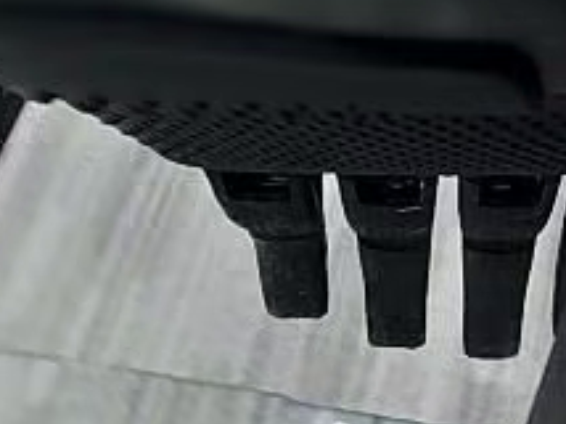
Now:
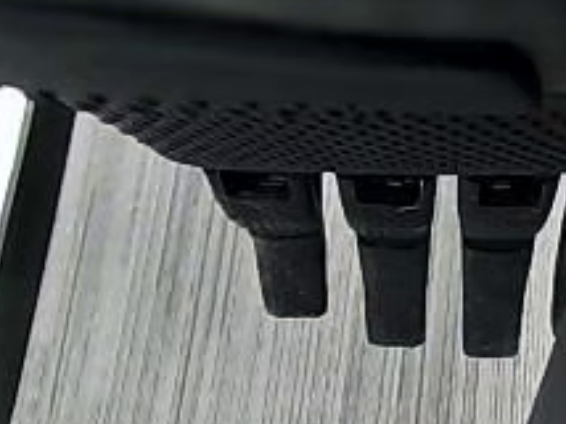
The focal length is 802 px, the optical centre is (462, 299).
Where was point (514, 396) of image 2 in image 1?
[401, 375]
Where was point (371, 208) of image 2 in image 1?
on the gripper
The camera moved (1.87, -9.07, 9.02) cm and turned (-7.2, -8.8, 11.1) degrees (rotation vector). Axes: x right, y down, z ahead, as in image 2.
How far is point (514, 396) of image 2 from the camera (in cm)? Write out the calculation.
Same point in image 1: (401, 375)
Lens distortion: small
Corrected for the turn = (401, 375) rotated by (7.2, 8.8, -11.1) degrees = (530, 273)
Disparity in y = 273 - 396 = -123 px
Pixels from centre = 273 - 299 = -26 px
Depth = (focal length * move down - pixels from centre * move ahead) / disparity = (802 * (-9.07) - (-26) * 9.02) / (-123) = (-7274.14 - (-234.52)) / (-123) = -7039.62 / (-123) = 57.2 cm
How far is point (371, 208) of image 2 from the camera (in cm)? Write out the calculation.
Same point in image 1: it moves with the camera, so can't triangulate
Depth ~ 11.7 cm
